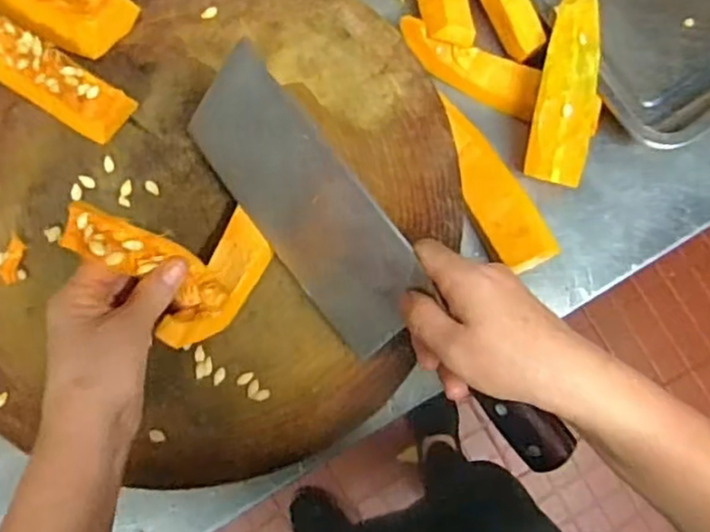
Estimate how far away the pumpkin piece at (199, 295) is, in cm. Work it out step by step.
Edge pixels: (60, 245), (269, 245)
Real size ≈ 13.5 cm
Size in pixels = 269 − 60 = 209 px
Focal length ≈ 690 px
Distance from the camera = focal length × real size ÷ size in pixels = 690 × 13.5 ÷ 209 = 44.6 cm
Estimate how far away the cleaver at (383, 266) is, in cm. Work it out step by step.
Edge pixels: (217, 73), (547, 473)
Real size ≈ 33.5 cm
Size in pixels = √((547 − 217)² + (473 − 73)²) = 519 px
Distance from the camera = focal length × real size ÷ size in pixels = 690 × 33.5 ÷ 519 = 44.5 cm
